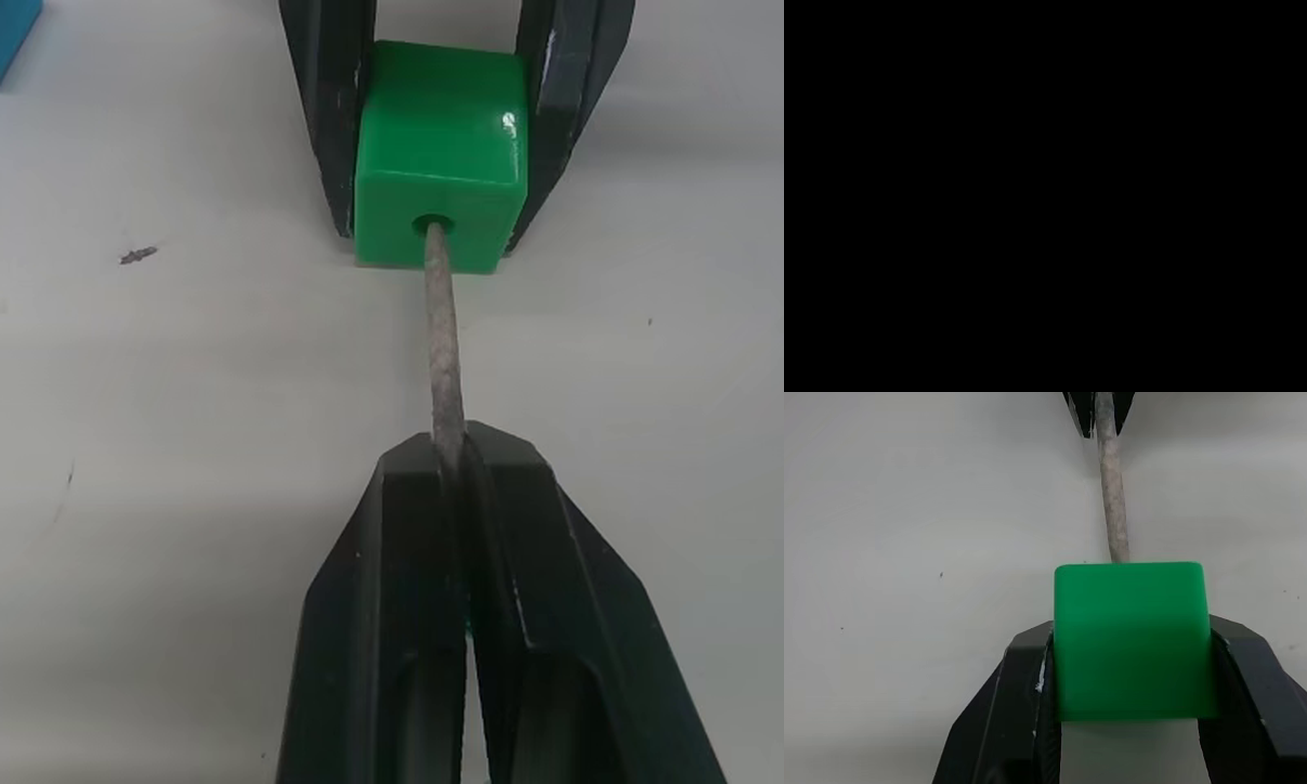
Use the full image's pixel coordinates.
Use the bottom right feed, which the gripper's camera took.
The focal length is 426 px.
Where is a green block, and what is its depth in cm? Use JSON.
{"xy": [1132, 641], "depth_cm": 7.5}
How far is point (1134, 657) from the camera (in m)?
0.07
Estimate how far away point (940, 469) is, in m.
0.11
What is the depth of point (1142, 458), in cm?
10.8
